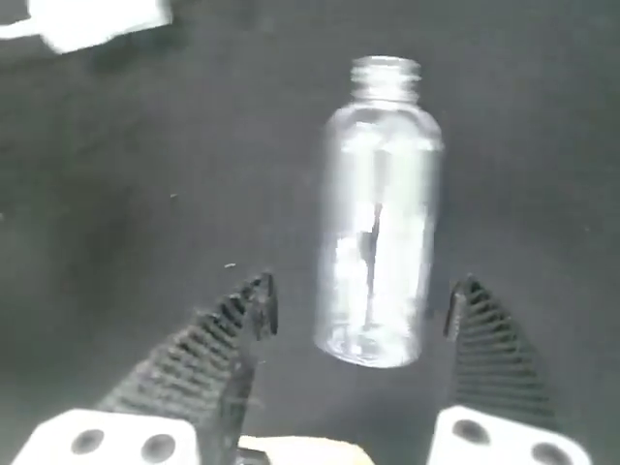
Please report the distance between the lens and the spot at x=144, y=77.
18.5 centimeters
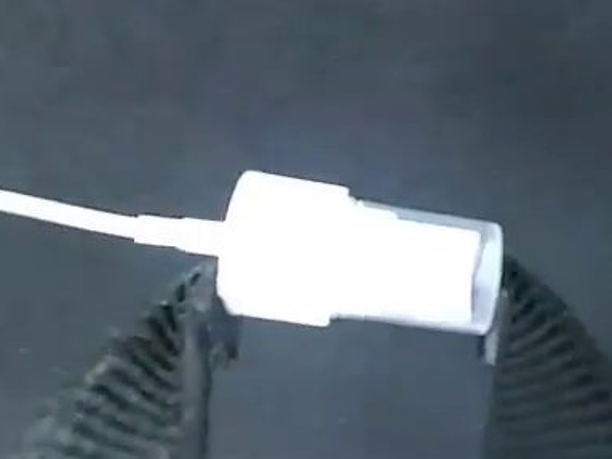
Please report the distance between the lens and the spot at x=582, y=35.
18.6 centimeters
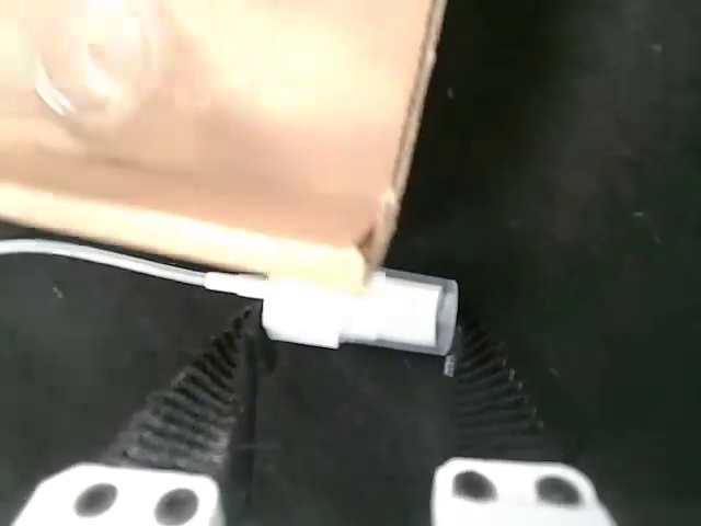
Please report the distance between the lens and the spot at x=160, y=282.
14.1 centimeters
